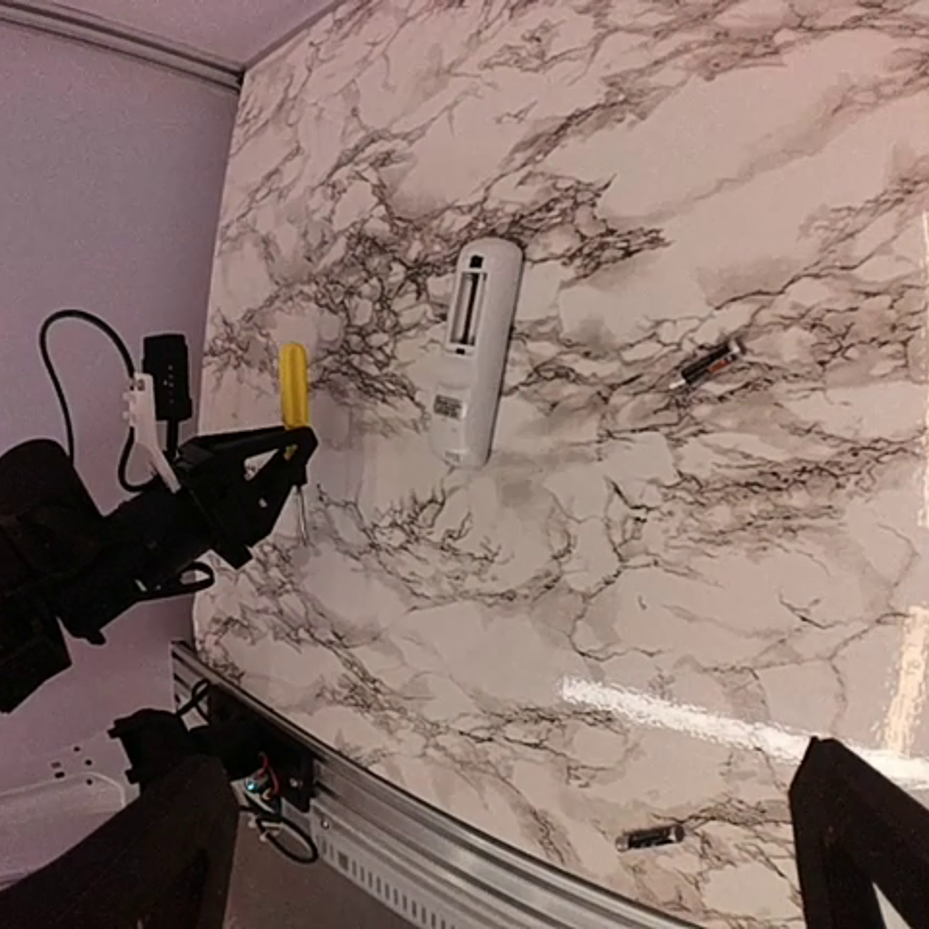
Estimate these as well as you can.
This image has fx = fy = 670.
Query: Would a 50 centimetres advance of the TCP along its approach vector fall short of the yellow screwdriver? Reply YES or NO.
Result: NO
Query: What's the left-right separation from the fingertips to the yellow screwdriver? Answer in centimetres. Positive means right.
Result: -14.3
